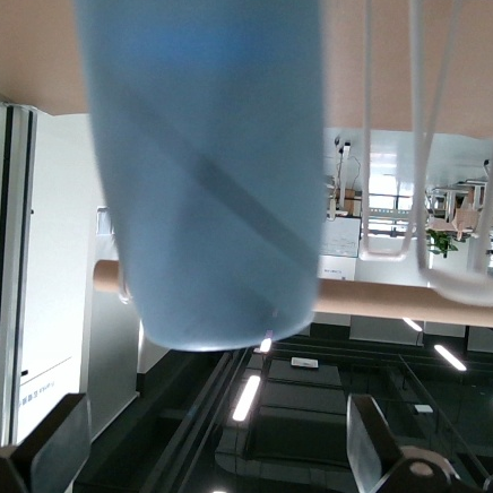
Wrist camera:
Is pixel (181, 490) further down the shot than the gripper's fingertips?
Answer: Yes.
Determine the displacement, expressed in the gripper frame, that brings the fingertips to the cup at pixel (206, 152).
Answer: Left: 0.000 metres, up: 0.088 metres and back: 0.045 metres.
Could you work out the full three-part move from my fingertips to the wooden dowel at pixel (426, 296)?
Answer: Right: 0.080 metres, up: 0.038 metres and forward: 0.010 metres.
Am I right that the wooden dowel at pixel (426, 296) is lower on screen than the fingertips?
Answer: No.
